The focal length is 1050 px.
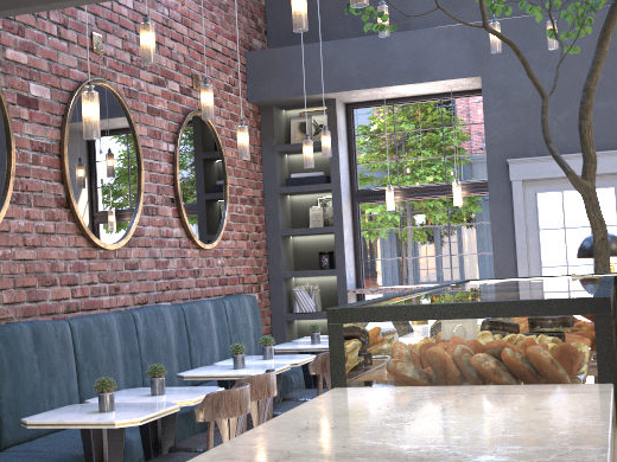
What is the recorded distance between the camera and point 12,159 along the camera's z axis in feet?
19.8

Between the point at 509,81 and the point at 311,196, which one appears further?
the point at 311,196

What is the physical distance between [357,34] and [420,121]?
1.11 m

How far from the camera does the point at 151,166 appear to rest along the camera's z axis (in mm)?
7997

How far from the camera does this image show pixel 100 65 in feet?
23.9

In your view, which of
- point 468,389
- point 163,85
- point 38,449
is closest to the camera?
point 468,389

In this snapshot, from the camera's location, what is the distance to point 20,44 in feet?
20.6

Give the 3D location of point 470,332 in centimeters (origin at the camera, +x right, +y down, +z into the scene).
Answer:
(29, 18, 193)

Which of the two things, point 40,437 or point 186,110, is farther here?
point 186,110

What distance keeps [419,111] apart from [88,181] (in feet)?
14.9

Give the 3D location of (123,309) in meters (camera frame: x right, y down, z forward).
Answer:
(-1.31, 0.56, 7.39)

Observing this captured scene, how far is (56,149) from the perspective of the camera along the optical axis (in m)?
6.61

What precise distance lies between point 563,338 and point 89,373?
4950 mm

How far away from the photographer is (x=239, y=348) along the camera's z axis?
6.62 metres

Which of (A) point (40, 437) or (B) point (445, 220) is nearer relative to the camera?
(A) point (40, 437)

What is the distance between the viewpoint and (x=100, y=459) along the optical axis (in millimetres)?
4816

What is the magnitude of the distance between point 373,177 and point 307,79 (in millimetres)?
1267

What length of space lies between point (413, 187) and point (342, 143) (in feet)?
2.73

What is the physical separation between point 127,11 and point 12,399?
11.0ft

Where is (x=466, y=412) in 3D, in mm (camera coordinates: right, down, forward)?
(236, 273, 1597)

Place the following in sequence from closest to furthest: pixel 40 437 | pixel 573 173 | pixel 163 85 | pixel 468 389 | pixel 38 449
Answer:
pixel 468 389 < pixel 573 173 < pixel 38 449 < pixel 40 437 < pixel 163 85

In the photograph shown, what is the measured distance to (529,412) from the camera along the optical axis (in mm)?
1568

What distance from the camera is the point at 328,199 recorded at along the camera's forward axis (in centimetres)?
1081
